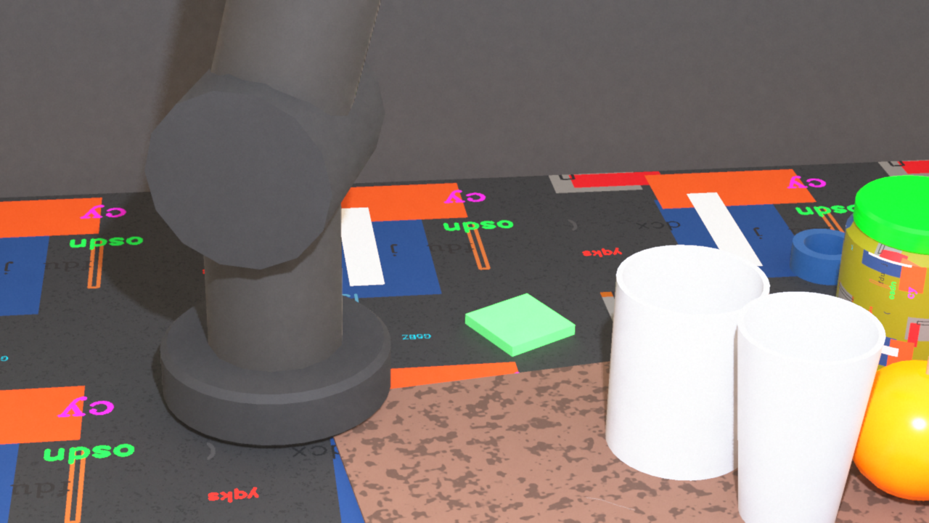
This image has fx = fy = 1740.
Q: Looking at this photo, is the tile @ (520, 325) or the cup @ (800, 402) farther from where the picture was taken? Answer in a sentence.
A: Between the tile @ (520, 325) and the cup @ (800, 402), the one lying at greater depth is the tile.
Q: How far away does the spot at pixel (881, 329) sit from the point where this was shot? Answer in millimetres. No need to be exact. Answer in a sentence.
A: The spot at pixel (881, 329) sits 886 millimetres from the camera.
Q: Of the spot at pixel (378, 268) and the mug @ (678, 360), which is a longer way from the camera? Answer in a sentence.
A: In this photo, of the spot at pixel (378, 268) and the mug @ (678, 360), the more distant one is the spot at pixel (378, 268).
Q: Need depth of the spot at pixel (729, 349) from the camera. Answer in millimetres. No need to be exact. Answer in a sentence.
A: The spot at pixel (729, 349) is at a depth of 929 millimetres.
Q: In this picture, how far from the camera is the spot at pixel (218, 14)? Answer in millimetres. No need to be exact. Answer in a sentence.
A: The camera sees the spot at pixel (218, 14) at a depth of 1366 millimetres.
